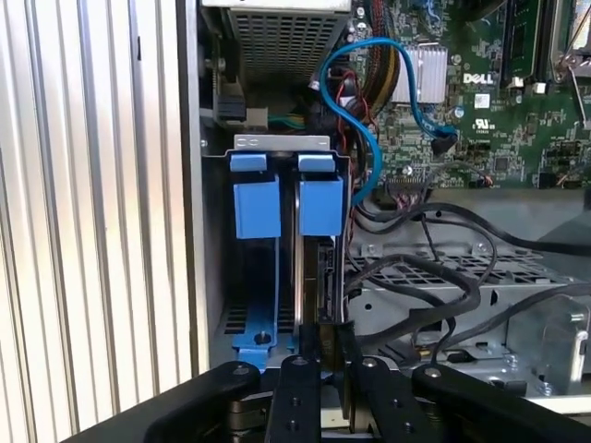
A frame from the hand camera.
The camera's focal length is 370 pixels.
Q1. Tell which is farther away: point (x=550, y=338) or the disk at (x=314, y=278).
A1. point (x=550, y=338)

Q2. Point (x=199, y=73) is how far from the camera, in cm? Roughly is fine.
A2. 15 centimetres

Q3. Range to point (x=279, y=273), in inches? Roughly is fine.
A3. 8 inches

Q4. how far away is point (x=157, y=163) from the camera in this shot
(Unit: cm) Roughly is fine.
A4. 31 centimetres

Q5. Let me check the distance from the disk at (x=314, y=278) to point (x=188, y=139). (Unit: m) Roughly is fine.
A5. 0.09 metres

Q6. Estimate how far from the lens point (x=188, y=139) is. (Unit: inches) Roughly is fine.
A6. 6 inches

